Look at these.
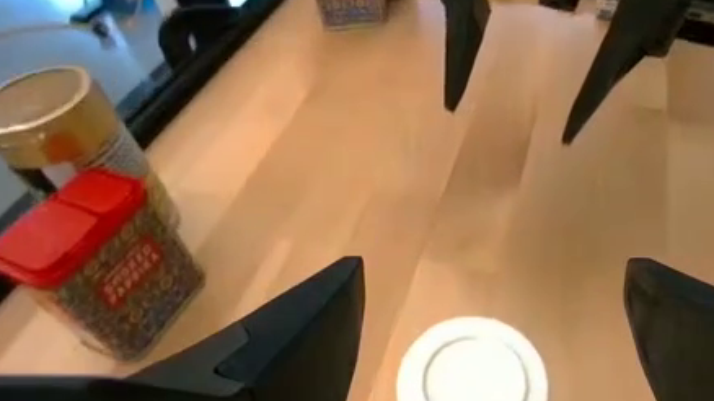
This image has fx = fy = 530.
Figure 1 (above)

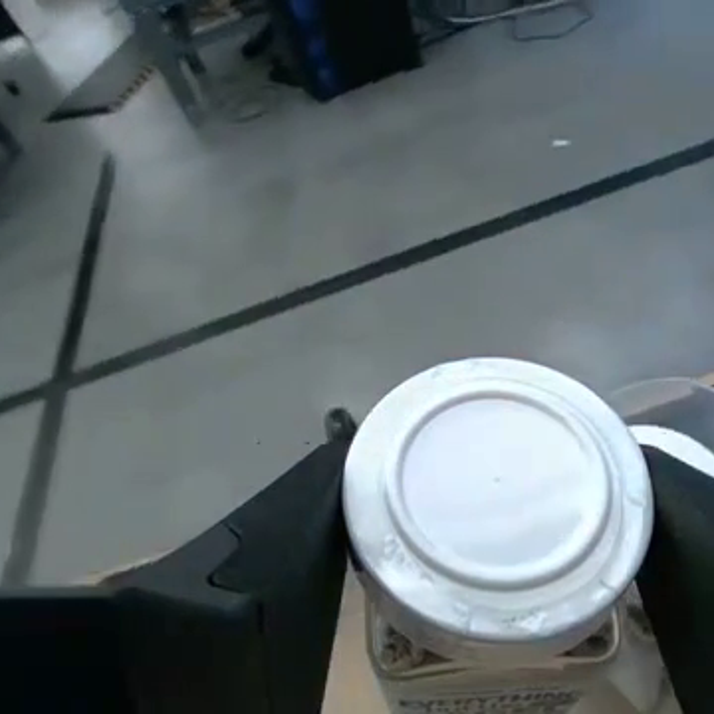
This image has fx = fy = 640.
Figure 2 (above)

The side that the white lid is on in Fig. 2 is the right.
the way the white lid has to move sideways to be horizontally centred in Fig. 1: left.
